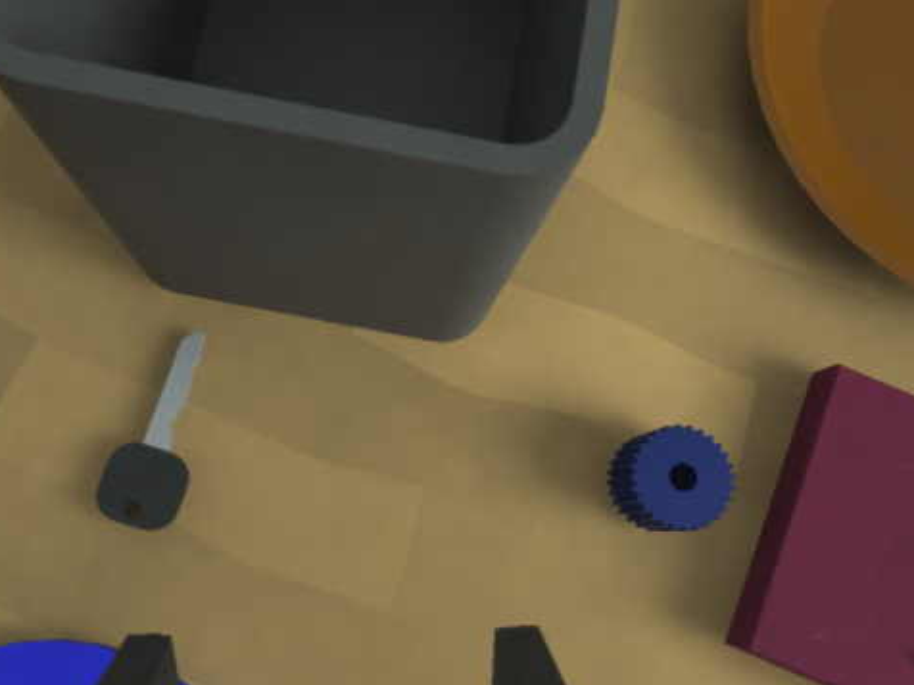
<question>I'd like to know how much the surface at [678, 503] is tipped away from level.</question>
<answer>about 0 deg</answer>
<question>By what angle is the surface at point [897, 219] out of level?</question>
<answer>about 22 deg</answer>
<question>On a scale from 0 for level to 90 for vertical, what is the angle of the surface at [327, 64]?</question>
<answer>about 0 deg</answer>
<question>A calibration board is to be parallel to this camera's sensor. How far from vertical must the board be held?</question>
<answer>about 73 deg</answer>
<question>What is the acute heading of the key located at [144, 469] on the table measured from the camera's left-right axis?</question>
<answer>about 74 deg</answer>
